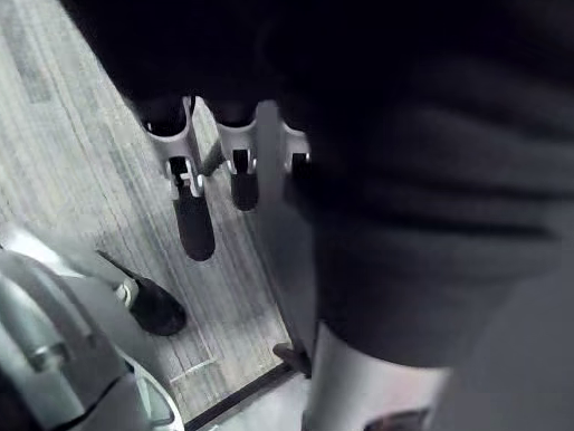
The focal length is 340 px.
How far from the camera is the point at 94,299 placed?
0.154 m

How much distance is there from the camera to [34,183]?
508 millimetres

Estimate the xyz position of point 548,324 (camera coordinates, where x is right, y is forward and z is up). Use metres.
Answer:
(0.134, 0.170, -0.056)

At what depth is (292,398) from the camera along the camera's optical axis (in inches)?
21.12

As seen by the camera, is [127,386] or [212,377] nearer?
[127,386]

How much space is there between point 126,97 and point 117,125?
519 millimetres

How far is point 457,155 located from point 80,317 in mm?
128

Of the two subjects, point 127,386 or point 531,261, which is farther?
point 127,386

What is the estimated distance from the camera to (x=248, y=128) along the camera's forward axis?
145 mm

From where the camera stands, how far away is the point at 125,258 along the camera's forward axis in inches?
21.80

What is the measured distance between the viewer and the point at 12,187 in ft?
1.634

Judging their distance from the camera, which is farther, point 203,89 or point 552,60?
point 203,89

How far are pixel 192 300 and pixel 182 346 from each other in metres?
0.082

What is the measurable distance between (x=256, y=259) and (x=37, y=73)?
45.0 centimetres

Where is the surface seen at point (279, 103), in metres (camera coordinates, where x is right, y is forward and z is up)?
(-0.001, 0.064, 0.020)

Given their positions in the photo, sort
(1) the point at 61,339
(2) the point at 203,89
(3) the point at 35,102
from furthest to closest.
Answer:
(3) the point at 35,102, (1) the point at 61,339, (2) the point at 203,89

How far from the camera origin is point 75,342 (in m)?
0.109

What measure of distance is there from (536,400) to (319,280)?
0.674ft

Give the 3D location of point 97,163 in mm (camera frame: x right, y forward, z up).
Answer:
(-300, 544, 81)

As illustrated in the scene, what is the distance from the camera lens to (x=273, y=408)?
523 millimetres

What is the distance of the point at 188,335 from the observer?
1.926 feet

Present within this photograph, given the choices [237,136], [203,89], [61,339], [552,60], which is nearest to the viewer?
[552,60]

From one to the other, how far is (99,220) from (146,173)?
0.106 meters
